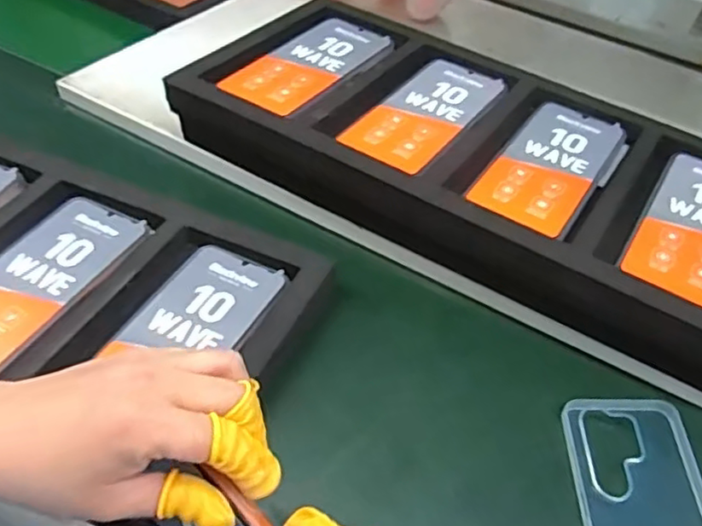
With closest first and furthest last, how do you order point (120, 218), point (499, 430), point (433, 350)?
point (499, 430), point (433, 350), point (120, 218)

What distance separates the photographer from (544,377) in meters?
0.429

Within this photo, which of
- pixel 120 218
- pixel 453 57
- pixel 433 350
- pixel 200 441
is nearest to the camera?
pixel 200 441

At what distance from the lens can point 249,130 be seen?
1.682ft

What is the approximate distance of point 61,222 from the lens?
1.661 ft

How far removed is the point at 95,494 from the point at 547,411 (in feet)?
0.932

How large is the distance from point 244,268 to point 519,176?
0.726 ft

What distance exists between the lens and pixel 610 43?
0.768 metres

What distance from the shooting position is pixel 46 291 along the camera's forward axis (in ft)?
1.509

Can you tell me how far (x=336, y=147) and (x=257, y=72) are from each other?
135 millimetres

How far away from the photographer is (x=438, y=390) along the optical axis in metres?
0.423

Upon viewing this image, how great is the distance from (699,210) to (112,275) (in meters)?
0.442

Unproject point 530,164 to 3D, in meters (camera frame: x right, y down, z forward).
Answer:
(0.143, -0.078, 0.488)

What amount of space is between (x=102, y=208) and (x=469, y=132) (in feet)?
0.982

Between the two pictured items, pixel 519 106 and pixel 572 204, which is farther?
pixel 519 106

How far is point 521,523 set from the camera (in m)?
0.362

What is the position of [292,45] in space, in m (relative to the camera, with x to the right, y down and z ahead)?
(-0.052, -0.203, 0.603)

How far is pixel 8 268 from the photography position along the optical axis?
1.560 feet

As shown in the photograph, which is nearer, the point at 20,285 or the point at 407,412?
the point at 407,412

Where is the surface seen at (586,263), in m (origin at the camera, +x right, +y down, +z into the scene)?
(0.157, 0.001, 0.401)

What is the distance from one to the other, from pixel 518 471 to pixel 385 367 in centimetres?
11.2

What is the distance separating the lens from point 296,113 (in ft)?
1.713

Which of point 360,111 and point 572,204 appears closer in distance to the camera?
point 572,204
